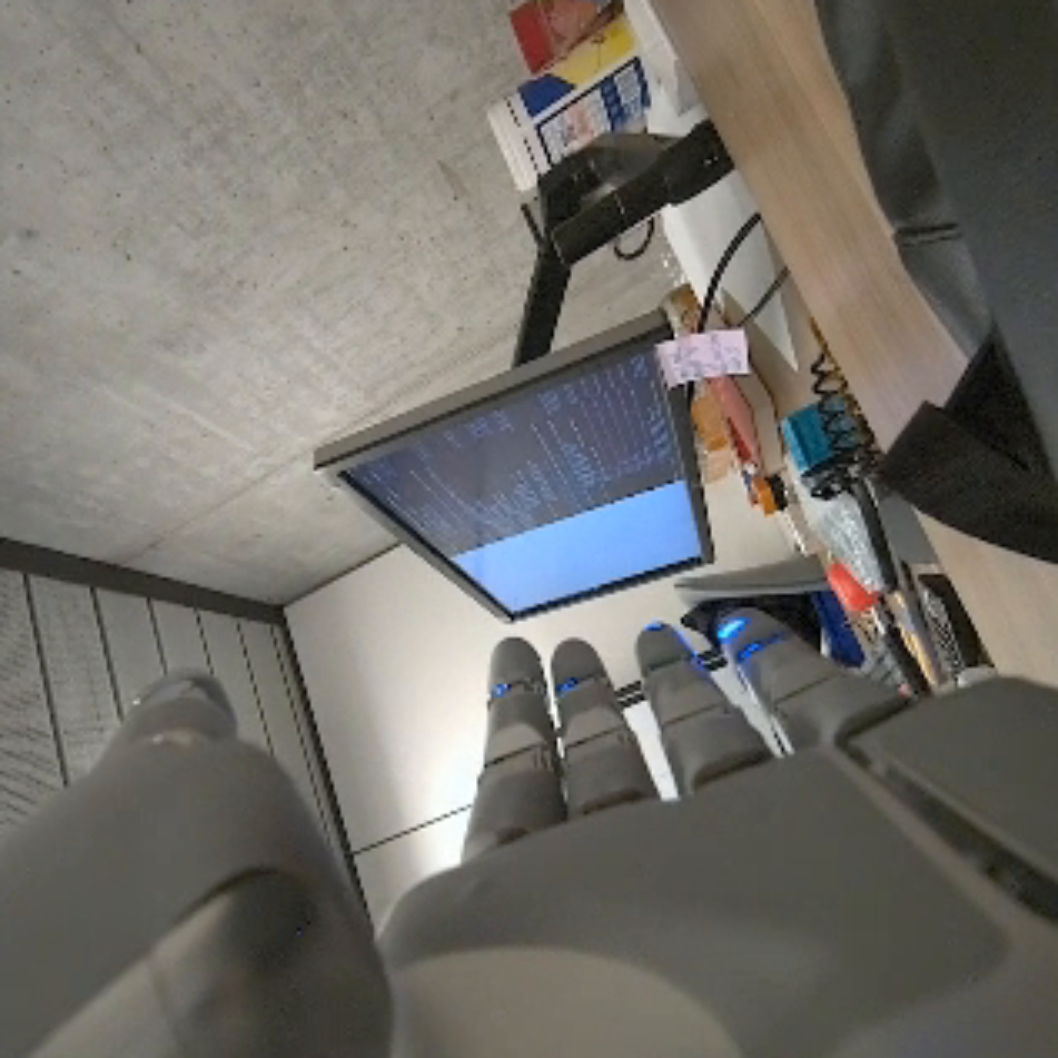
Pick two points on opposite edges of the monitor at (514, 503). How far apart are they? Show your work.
Actual size ≈ 35.5 cm
Endpoints: (407, 546), (689, 433)
Size in the image = √((689 - 407)² + (546 - 433)²) = 304 px
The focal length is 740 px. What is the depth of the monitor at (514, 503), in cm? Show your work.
Distance = focal length × actual size / size in the image = 740 × 35.5 / 304 = 86.4 cm
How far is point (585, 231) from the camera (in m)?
0.677
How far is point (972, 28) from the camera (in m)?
0.107
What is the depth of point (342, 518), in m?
2.280
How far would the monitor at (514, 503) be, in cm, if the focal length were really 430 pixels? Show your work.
Distance = focal length × actual size / size in the image = 430 × 35.5 / 304 = 50.2 cm
